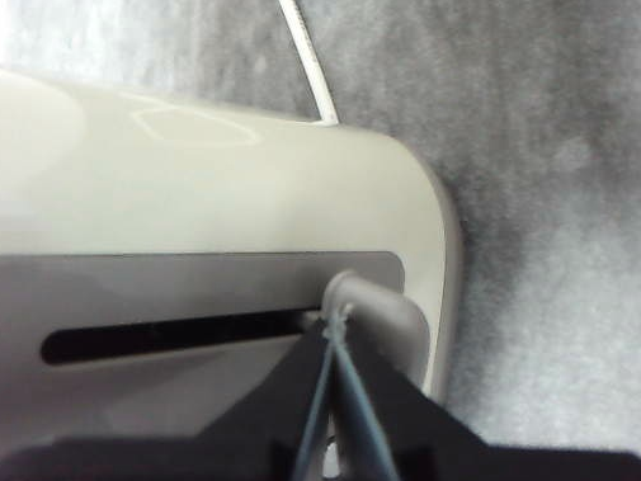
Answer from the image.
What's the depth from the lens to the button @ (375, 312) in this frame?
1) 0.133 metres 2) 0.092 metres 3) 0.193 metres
1
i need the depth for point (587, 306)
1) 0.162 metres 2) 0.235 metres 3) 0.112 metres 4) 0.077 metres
1
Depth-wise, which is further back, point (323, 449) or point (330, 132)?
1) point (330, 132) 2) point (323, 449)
1
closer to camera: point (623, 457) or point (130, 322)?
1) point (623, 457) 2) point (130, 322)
1
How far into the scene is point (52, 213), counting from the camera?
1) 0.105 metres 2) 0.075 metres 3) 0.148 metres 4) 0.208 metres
1
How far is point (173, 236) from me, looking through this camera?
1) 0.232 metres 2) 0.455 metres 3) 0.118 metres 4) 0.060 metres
3
